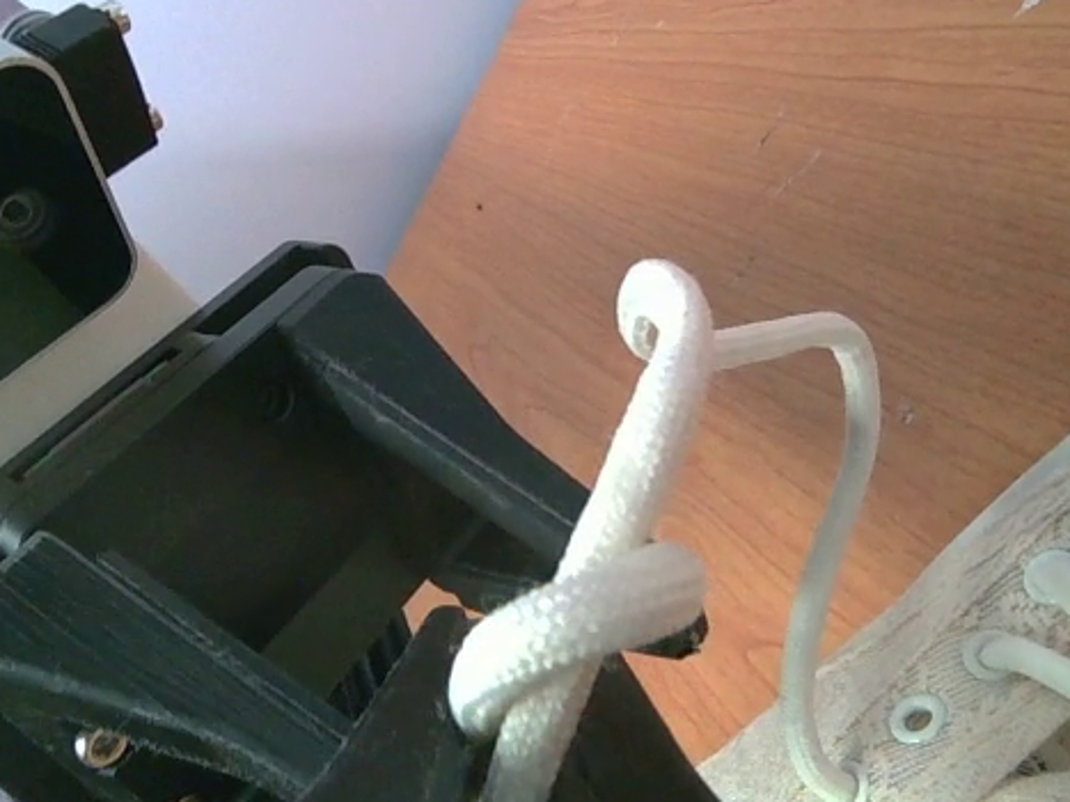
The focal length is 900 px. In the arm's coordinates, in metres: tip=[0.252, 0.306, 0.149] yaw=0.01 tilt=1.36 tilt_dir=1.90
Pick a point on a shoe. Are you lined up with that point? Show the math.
Shoe: at (1025, 722)
Spot straight below the gripper: (1004, 793)
Offset right in the image ≈ 0.008 m
Offset up in the image ≈ 0.008 m
Image right, in the arm's axes = (cos(yaw), sin(yaw)) = (cos(0.01), sin(0.01)) = (1.000, 0.010)
Image up, in the arm's axes = (-sin(yaw), cos(yaw)) = (-0.010, 1.000)
Move = offset right · image right + offset up · image up = 0.008 · (1.000, 0.010) + 0.008 · (-0.010, 1.000) = (0.008, 0.008) m
Goal = tip + move = (0.252, 0.306) + (0.008, 0.008) = (0.260, 0.314) m
Distance to move = √(0.008² + 0.008²) = 0.011 m
Lined up (within 0.02 m)? 0.011 < 0.02, so yes
